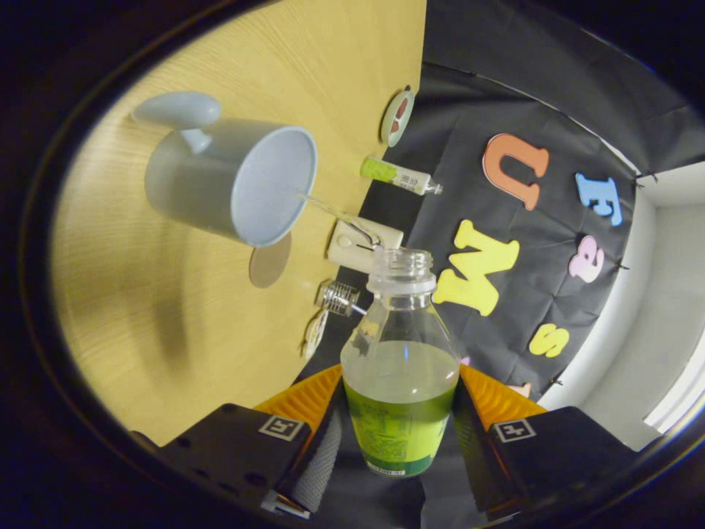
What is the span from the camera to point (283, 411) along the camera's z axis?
8.4 cm

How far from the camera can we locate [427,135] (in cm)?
67.8

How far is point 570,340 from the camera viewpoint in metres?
0.74

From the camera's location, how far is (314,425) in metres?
0.07

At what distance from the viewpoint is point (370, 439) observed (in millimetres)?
101

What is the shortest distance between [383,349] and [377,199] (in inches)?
28.83

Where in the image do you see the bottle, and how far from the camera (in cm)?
[399,366], 9.4 cm

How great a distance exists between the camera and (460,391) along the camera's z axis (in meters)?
0.10

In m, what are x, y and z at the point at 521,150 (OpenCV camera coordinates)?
(0.606, -0.517, 0.628)

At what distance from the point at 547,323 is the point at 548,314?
54mm

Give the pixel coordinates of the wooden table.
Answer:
(148, 315)

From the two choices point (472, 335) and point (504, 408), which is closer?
point (504, 408)

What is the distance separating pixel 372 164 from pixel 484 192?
18.26 inches

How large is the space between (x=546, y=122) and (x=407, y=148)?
652 mm

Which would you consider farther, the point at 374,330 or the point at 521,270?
the point at 521,270

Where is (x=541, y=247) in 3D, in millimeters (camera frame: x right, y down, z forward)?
(742, -87, 720)

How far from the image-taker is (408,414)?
8.8 cm

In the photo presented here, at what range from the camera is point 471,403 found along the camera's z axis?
7.9cm

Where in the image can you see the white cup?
[233,180]
